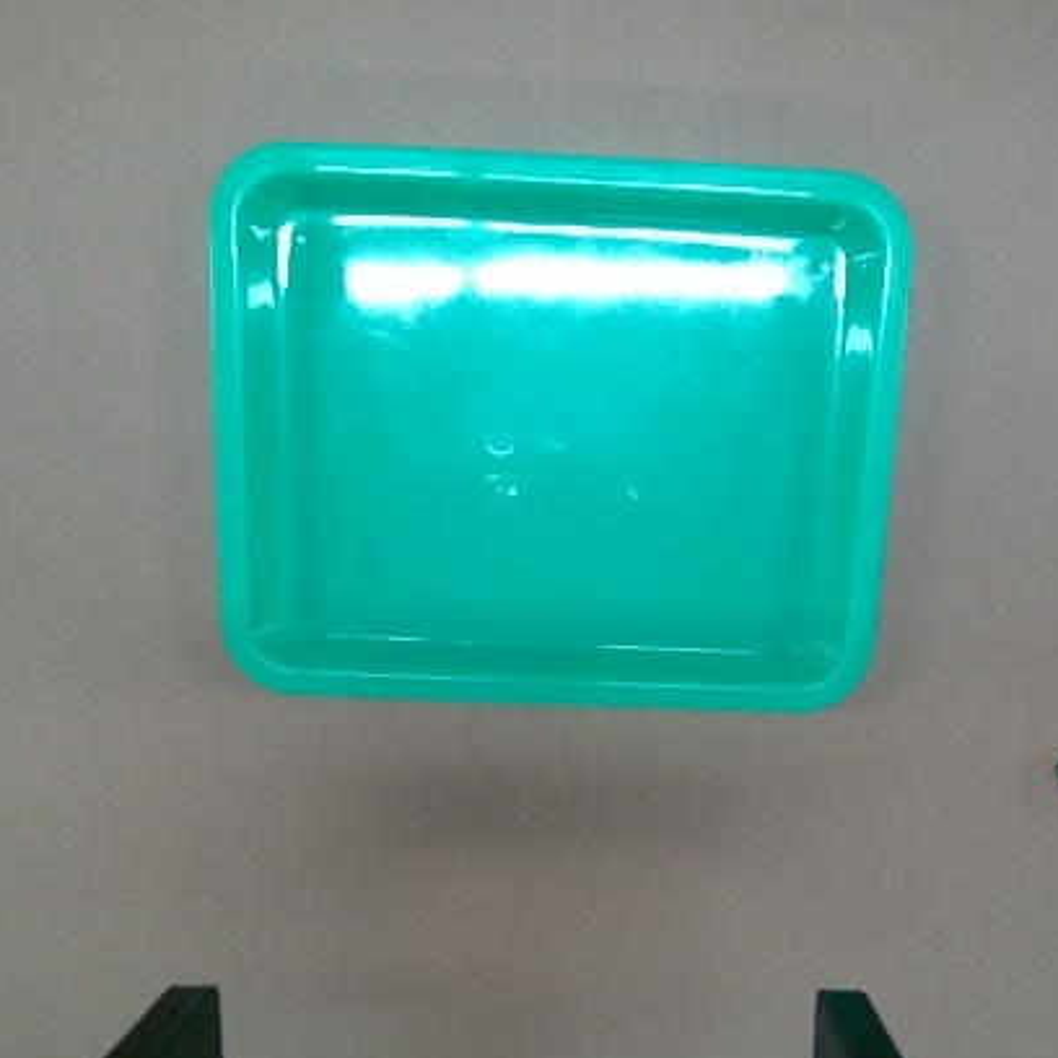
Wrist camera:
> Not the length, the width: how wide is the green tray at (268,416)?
It measures about 0.330 meters.
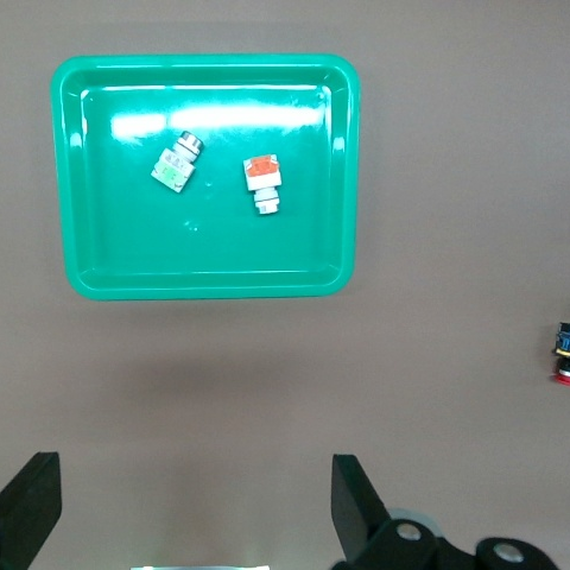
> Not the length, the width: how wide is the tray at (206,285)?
It measures about 0.332 meters.
